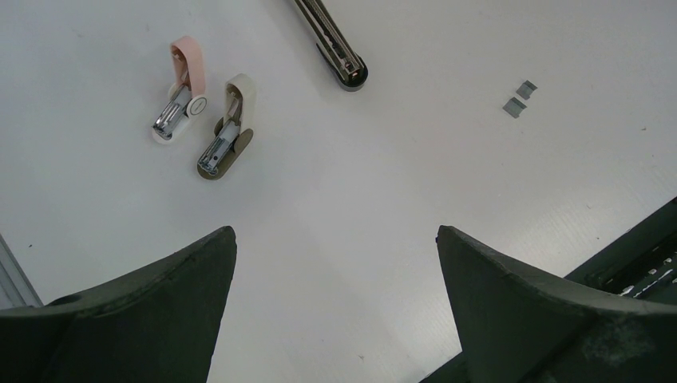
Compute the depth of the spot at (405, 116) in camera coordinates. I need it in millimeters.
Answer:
342 millimeters
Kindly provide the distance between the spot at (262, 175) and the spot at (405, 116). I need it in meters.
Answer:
0.153 meters
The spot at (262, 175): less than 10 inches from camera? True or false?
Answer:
False
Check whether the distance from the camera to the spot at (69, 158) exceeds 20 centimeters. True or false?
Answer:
True
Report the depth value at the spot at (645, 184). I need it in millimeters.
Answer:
331 millimeters
